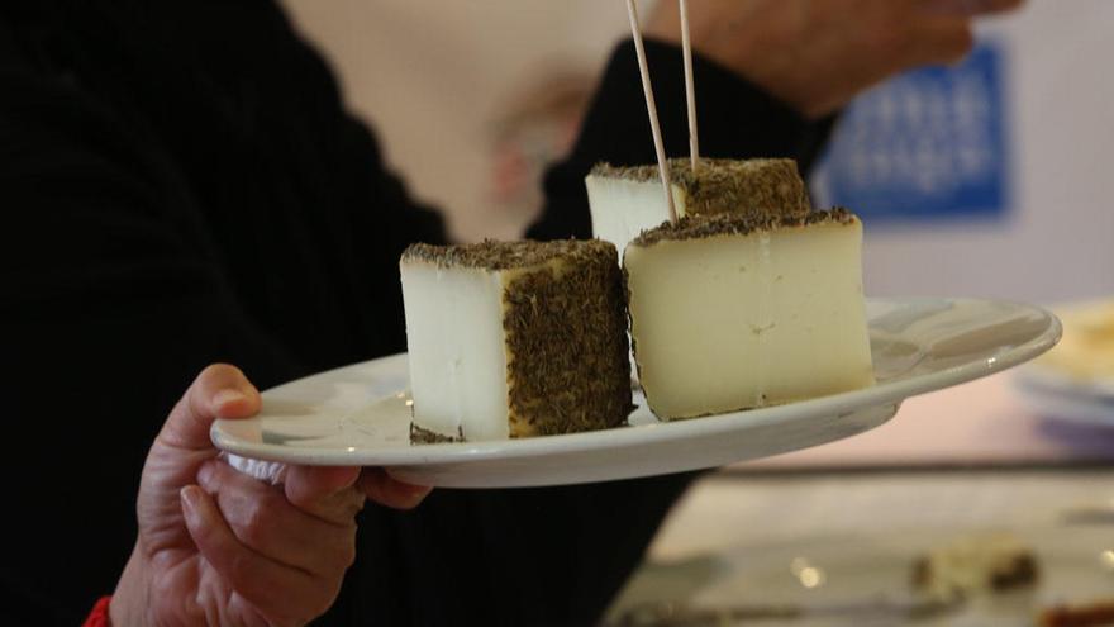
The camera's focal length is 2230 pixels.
The estimate for the length of the white oval plate seen at column 642, row 445 is 21.5 cm.
In camera coordinates, the white oval plate seen at column 642, row 445 has a depth of 53.0 cm.
In reality, the square cheese wedge seen at column 748, row 310 is 6.3 cm wide.
The square cheese wedge seen at column 748, row 310 sits 60.1 cm from the camera.
